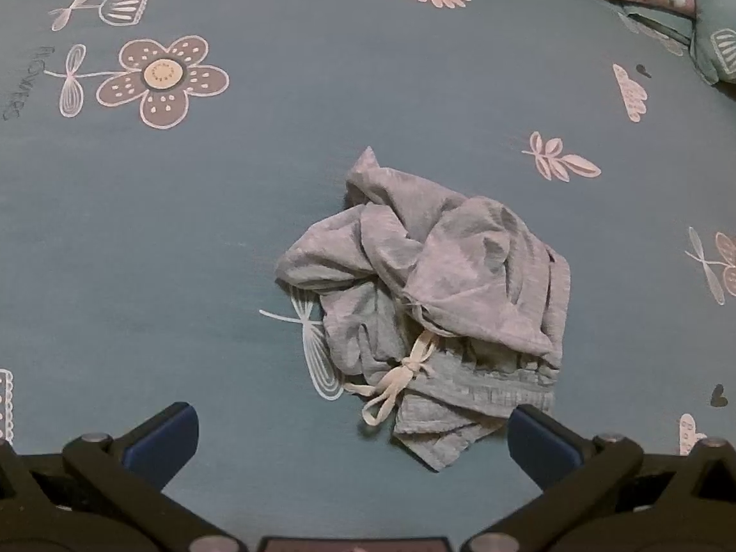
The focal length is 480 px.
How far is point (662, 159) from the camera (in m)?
0.631
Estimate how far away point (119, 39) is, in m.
0.538
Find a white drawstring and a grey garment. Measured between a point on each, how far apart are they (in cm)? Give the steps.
White drawstring: pixel (396, 378), depth ≈ 39.1 cm
Grey garment: pixel (414, 258), depth ≈ 40.5 cm
Gap in the image plane ≈ 10.3 cm
Depth gap = 40.5 - 39.1 = 1.4 cm
Distance = √(gap in the image plane² + depth gap²) = √(10.3² + 1.4²) = 10.4 cm
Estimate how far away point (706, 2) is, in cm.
68.0
